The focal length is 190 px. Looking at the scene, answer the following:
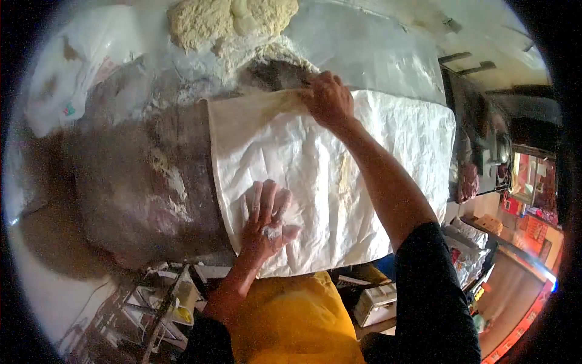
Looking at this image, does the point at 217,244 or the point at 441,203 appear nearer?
the point at 217,244

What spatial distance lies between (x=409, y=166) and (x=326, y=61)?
0.373 m

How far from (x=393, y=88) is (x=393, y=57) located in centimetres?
11.5

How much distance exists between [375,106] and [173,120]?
506 millimetres

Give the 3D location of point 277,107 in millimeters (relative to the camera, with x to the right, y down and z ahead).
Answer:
(-19, -171, 389)

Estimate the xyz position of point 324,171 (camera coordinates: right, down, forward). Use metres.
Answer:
(0.087, -0.031, 0.417)

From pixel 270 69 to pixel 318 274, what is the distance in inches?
25.00

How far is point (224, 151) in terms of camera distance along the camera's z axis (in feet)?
1.283

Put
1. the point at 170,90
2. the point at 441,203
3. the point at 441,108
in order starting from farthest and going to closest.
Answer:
the point at 441,203
the point at 441,108
the point at 170,90

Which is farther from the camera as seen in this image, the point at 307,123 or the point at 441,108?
the point at 441,108

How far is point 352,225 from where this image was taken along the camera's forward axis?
45.4 cm

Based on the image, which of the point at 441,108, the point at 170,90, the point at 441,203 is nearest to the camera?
the point at 170,90

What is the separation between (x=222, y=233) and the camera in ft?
1.380

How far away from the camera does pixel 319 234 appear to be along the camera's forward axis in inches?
17.78

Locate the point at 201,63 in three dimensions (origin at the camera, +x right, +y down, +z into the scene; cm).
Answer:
(-20.8, -29.7, 34.9)

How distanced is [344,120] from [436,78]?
1.715ft

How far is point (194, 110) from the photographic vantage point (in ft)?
1.222

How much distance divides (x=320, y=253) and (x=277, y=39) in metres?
0.562

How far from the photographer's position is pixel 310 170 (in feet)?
1.351

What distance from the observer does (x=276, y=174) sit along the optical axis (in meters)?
0.423

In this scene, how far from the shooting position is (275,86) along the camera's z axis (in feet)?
1.240

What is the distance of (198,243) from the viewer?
42.7 cm
